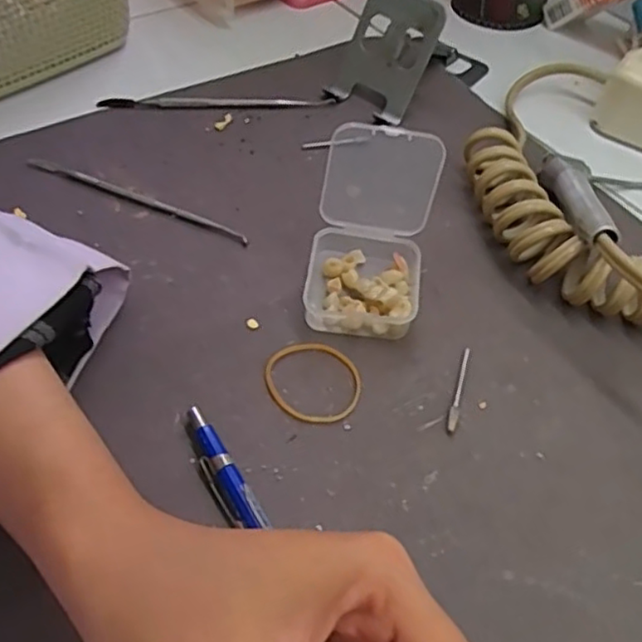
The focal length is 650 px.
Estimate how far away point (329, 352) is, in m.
0.298
